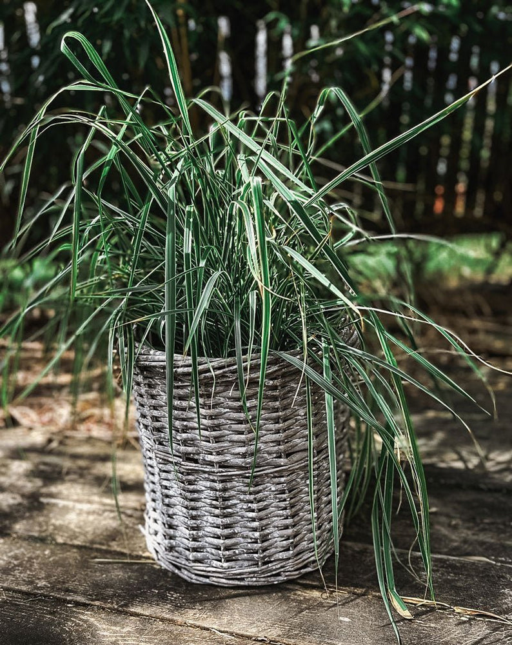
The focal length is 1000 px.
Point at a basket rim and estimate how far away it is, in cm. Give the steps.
Position in the image: (226, 361)
Endpoints: (135, 361), (358, 342)
Span in the image = √((358 - 135)² + (361 - 342)²) = 224 px
Actual span ≈ 23.6 cm
Depth = focal length · actual span / span in the image = 1000 · 23.6 / 224 = 105.4 cm
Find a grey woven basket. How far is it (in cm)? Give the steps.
Position in the image: (220, 472)
Endpoints: (187, 358), (275, 580)
Span in the image = √((275 - 187)² + (580 - 358)²) = 239 px
Actual span ≈ 26.0 cm
Depth = focal length · actual span / span in the image = 1000 · 26.0 / 239 = 108.8 cm
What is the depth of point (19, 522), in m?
1.272
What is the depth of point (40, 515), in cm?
129.3
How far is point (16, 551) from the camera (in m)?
1.194
